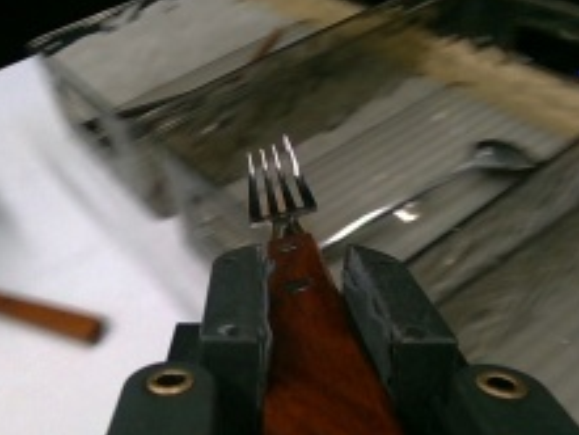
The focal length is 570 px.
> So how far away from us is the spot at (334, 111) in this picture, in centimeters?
39.4 cm
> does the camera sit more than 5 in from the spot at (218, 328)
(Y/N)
N
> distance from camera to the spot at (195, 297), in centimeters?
31.4 cm
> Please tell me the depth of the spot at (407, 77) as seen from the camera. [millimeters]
432 mm
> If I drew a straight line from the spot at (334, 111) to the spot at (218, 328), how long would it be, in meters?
0.332 m
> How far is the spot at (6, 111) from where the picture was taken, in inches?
19.1 in
